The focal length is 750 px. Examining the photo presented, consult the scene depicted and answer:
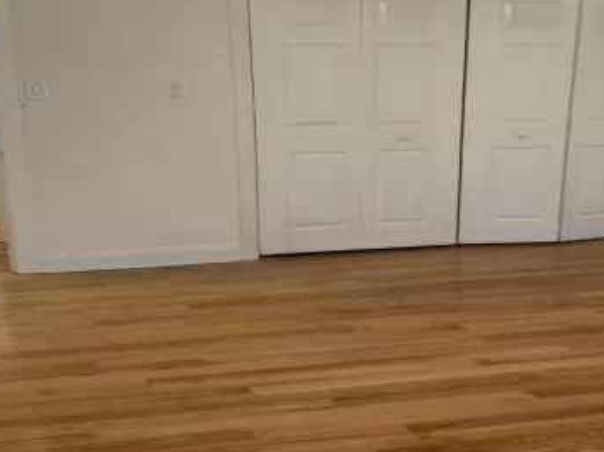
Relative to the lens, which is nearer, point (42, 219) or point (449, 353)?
point (449, 353)

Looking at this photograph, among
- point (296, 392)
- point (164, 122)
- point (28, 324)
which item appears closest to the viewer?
point (296, 392)

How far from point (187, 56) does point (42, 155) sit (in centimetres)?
104

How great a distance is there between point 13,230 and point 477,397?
3.05 meters

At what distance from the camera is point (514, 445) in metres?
2.68

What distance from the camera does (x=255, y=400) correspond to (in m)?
3.09

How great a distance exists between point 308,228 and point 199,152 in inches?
34.9

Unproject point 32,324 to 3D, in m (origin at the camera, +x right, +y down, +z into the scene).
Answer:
(-1.35, 0.49, 3.99)

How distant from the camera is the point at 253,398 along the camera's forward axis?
10.2 ft

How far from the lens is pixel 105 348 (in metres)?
3.65

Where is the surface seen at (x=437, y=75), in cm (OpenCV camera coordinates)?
(90, -100, 488)

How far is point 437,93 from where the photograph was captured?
492 centimetres

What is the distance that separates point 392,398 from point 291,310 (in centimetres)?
114

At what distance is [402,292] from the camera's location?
4319 mm

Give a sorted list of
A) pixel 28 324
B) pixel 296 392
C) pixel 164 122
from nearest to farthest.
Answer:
1. pixel 296 392
2. pixel 28 324
3. pixel 164 122

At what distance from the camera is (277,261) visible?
16.4 ft

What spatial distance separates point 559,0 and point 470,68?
749 millimetres

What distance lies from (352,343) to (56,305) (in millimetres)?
1696

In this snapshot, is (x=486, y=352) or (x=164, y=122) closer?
(x=486, y=352)

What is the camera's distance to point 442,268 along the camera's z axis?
4776 millimetres

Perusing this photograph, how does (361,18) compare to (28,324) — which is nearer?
(28,324)

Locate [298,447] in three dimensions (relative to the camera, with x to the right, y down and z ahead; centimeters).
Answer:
(-1, 79, 273)

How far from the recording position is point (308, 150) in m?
4.93
